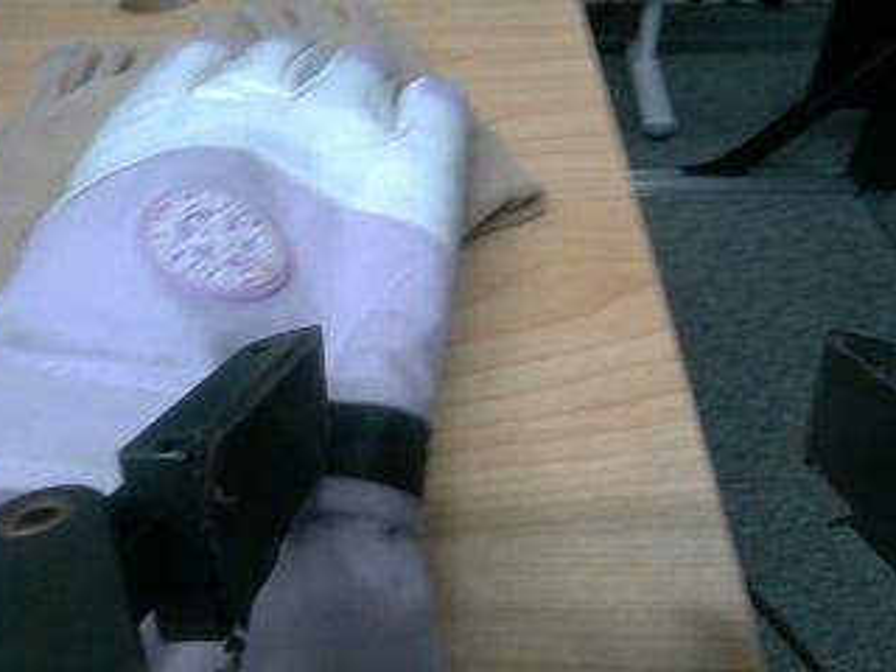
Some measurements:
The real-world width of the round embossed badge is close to 3.2 cm.
